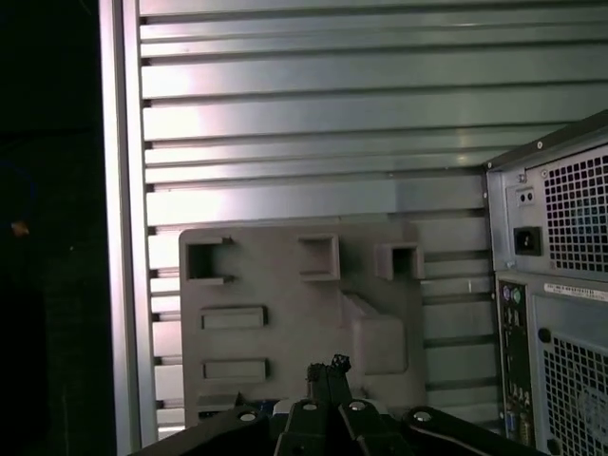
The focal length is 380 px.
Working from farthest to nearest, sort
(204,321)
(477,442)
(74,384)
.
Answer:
1. (74,384)
2. (204,321)
3. (477,442)

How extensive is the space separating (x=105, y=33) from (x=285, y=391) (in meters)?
0.37

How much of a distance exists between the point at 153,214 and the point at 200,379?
0.15m

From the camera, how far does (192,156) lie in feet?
1.14

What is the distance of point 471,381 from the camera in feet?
1.14

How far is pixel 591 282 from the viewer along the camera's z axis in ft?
0.77

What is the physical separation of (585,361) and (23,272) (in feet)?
4.47

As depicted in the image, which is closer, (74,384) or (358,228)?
(358,228)

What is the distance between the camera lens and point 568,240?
0.873 ft

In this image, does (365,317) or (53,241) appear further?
(53,241)

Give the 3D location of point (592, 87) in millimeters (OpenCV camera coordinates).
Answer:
(279, -140, 359)

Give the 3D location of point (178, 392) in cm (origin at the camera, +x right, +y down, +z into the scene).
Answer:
(-11.3, 14.5, 34.0)

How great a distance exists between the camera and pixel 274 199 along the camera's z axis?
34.6cm

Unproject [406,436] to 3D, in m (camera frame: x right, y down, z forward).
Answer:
(0.029, 0.057, 0.105)

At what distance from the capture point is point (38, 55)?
45.43 inches

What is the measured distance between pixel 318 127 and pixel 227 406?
10.11 inches

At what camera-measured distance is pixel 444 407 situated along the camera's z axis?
1.138 ft

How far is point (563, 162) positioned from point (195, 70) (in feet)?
1.03

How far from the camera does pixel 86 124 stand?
1146 mm

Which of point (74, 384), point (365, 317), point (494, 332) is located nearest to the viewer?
point (365, 317)

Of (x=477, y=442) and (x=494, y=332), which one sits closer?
(x=477, y=442)

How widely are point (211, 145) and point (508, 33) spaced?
0.996ft

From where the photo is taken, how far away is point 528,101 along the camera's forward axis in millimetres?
356
